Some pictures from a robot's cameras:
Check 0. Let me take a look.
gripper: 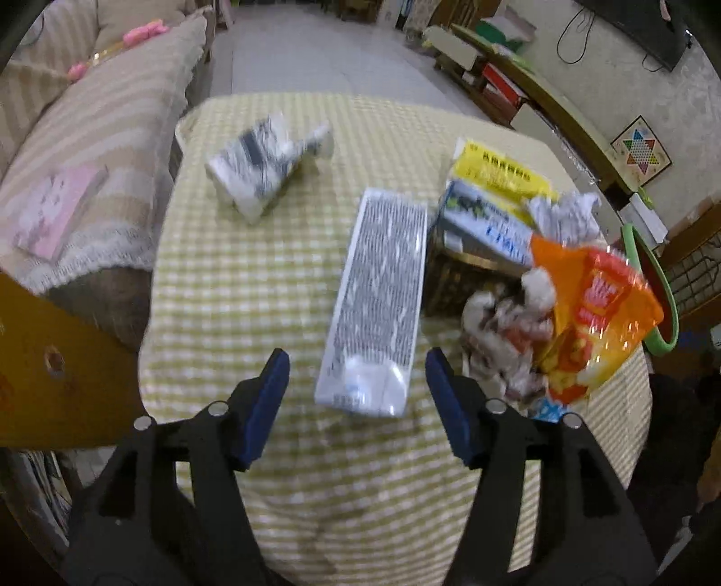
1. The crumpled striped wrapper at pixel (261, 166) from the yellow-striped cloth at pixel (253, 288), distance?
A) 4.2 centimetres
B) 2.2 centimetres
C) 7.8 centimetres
C
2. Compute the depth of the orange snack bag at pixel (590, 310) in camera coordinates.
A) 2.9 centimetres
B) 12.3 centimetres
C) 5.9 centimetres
B
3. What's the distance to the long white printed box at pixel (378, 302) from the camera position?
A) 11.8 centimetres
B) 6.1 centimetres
A
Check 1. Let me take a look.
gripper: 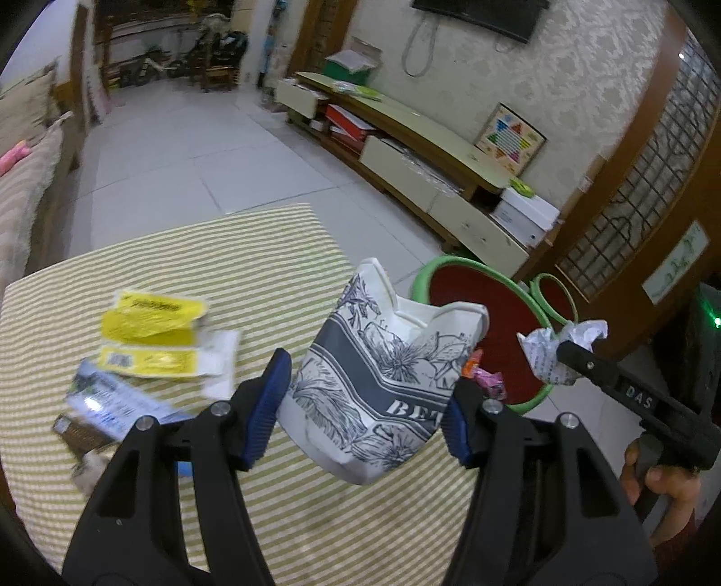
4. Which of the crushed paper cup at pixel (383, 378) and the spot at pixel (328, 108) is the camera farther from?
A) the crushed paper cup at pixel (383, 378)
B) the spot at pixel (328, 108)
B
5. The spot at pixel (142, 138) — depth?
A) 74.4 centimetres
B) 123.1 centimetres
B
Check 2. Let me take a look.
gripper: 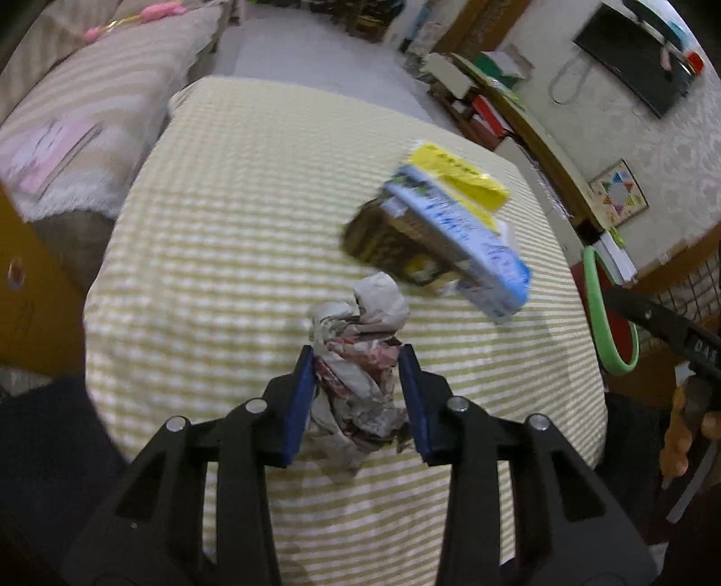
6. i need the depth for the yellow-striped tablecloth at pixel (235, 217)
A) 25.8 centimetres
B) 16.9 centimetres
B
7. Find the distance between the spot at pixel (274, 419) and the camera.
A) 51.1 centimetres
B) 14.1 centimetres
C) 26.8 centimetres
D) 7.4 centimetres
D
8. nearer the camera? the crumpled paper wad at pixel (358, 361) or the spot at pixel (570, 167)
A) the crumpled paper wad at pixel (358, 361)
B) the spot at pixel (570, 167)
A
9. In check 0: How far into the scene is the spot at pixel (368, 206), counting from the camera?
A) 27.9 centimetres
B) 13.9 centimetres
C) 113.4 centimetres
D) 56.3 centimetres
B
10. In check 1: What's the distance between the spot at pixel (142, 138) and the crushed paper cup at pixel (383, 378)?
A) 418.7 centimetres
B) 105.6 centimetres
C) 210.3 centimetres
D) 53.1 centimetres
C
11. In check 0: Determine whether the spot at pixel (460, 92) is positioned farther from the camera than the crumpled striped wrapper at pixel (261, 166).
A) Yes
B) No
A
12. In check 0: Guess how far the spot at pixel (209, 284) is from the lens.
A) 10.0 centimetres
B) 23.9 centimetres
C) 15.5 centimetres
C
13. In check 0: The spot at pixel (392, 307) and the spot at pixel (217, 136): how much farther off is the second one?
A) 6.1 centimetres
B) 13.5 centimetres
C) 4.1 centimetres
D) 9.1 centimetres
D
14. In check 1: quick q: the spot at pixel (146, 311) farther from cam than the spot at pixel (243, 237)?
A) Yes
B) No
B
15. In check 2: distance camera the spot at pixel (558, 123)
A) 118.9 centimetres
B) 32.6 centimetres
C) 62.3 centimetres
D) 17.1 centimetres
A
